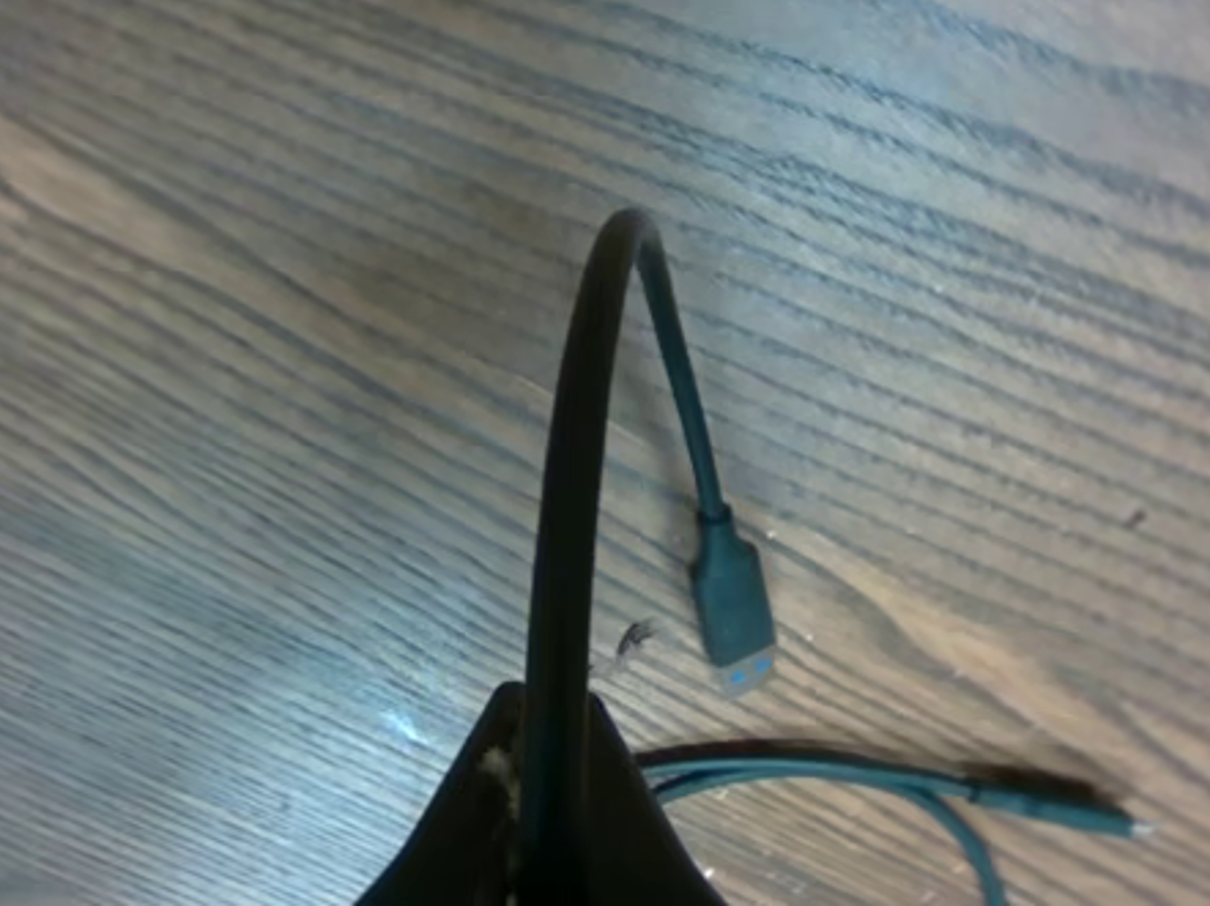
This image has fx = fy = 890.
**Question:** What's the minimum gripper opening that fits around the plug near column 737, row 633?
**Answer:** About 0.6 inches

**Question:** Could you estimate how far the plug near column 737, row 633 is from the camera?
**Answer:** About 7.5 inches

